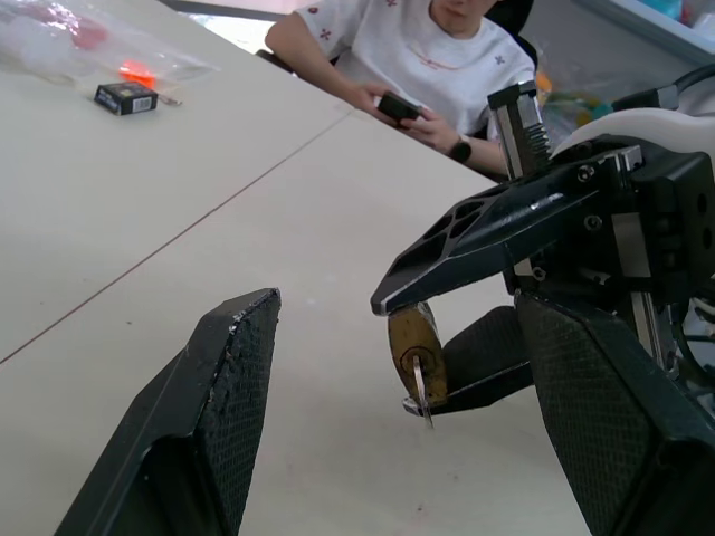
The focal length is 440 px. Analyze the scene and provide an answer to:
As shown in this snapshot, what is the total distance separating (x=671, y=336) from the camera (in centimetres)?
12.5

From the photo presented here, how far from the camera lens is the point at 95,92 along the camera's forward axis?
0.400 m

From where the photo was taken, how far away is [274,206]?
37.7 centimetres

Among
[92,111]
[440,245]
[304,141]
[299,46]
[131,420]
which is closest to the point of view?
[131,420]

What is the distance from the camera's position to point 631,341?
6.9cm

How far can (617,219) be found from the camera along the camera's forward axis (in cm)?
11.7

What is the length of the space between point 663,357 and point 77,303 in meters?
0.256

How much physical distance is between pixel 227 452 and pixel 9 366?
18.2 cm

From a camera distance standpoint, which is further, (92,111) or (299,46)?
(299,46)

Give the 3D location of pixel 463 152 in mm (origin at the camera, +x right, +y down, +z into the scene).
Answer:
(216, -242, 902)

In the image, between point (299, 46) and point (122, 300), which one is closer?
point (122, 300)

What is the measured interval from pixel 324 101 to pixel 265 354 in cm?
66.7

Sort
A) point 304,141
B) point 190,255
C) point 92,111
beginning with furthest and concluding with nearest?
point 304,141 > point 92,111 > point 190,255

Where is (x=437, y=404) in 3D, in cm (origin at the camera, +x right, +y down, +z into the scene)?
(2.3, 3.8, 12.5)

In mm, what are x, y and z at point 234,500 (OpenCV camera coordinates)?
(-19, 36, 69)

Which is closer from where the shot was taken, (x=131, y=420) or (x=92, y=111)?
(x=131, y=420)

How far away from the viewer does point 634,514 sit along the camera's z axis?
0.204ft

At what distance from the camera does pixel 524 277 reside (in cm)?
14.0

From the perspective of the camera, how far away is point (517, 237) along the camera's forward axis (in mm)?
110

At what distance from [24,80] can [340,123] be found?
0.364m

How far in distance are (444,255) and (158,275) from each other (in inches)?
8.35

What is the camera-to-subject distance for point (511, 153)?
150 millimetres

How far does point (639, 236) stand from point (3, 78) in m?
0.469
